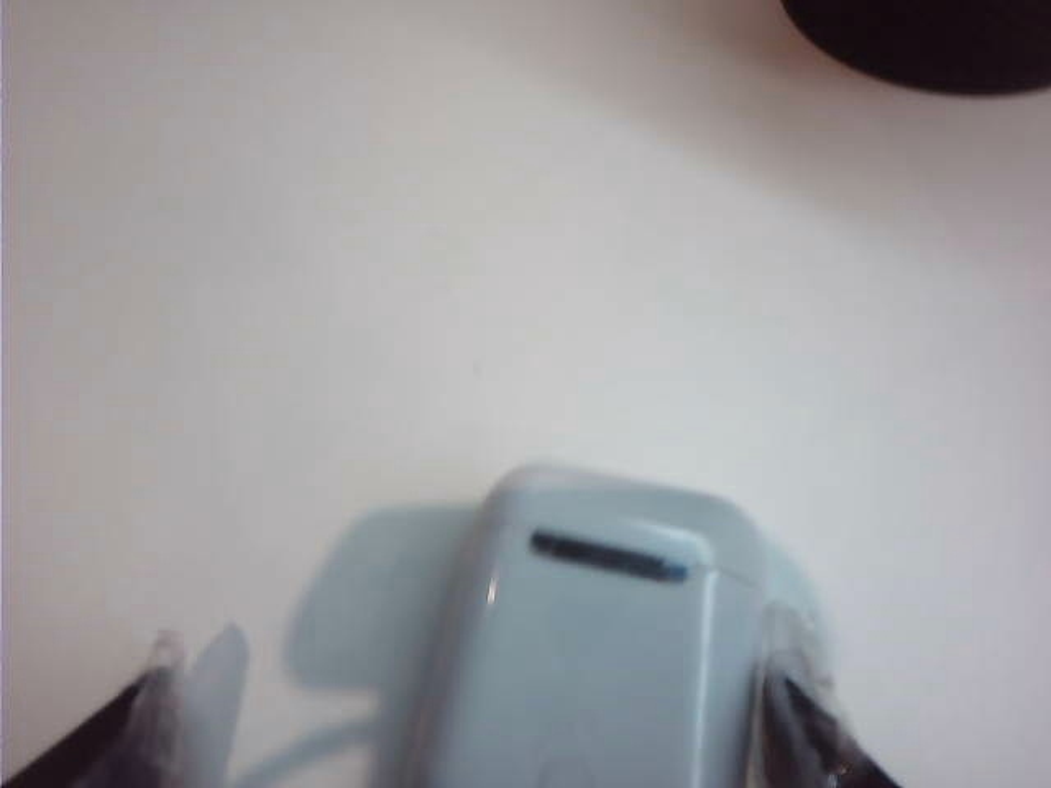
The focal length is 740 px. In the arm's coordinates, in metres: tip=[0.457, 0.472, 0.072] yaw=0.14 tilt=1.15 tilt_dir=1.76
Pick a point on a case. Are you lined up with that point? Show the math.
Case: at (592, 657)
Going straight down, the gripper lands at: (465, 682)
Offset right in the image ≈ 0.017 m
Offset up in the image ≈ 0.003 m
Image right, in the arm's axes = (cos(yaw), sin(yaw)) = (cos(0.14), sin(0.14)) = (0.990, 0.140)
Image up, in the arm's axes = (-sin(yaw), cos(yaw)) = (-0.140, 0.990)
Move = offset right * image right + offset up * image up = 0.017 * (0.990, 0.140) + 0.003 * (-0.140, 0.990) = (0.016, 0.005) m
Goal = tip + move = (0.457, 0.472) + (0.016, 0.005) = (0.473, 0.477) m
Distance to move = sqrt(0.016^2 + 0.005^2) = 0.017 m
Lined up (within 0.02 m)? 0.017 < 0.02, so yes
